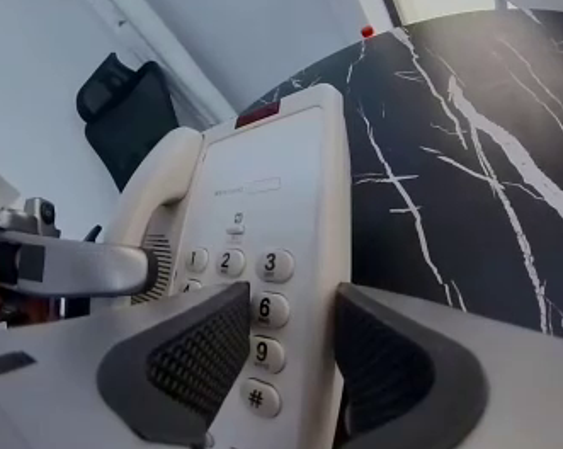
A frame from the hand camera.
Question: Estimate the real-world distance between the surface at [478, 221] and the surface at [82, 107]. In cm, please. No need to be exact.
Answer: Around 131 cm

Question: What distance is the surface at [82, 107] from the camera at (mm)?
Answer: Around 868 mm

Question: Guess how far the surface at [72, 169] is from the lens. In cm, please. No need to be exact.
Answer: Around 96 cm

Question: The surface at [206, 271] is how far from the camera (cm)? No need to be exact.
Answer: Around 14 cm

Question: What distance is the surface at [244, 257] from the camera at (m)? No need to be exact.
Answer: Around 0.13 m

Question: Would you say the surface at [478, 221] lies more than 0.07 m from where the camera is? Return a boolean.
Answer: True

